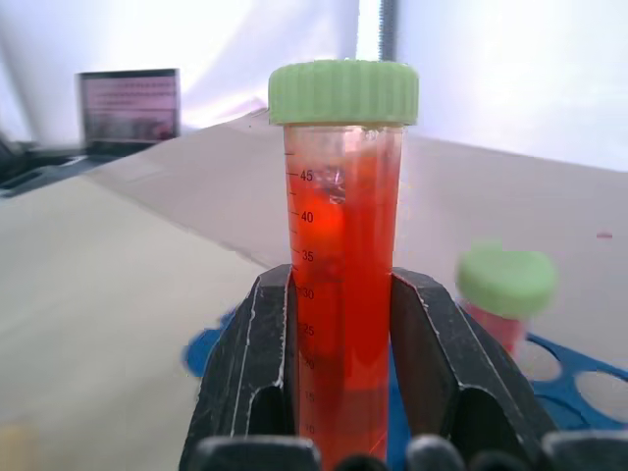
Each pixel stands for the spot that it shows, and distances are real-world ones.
how far between the spot at x=429, y=342 and the spot at x=567, y=87
Reply in plain English.
About 31.9 inches apart.
For this image, determine the depth of the spot at x=513, y=275. Reply in plain English.
About 5.7 inches.
How far off is the spot at x=160, y=218 from the spot at x=371, y=112? Reply in plain English.
It's about 16.3 inches.
Find the depth of the spot at x=429, y=342. Reply in plain English.
Roughly 2.7 inches from the viewpoint.
what depth is the spot at x=549, y=118 at
Reply in plain English.
The spot at x=549, y=118 sits about 28.5 inches away.
Find the real distance, not the image one, between the spot at x=513, y=275 and the spot at x=370, y=16. Reply in plain English.
My estimate is 34.2 inches.
Along the viewing direction, how far away is the spot at x=370, y=16? Reply in plain English.
I'd estimate 33.5 inches.
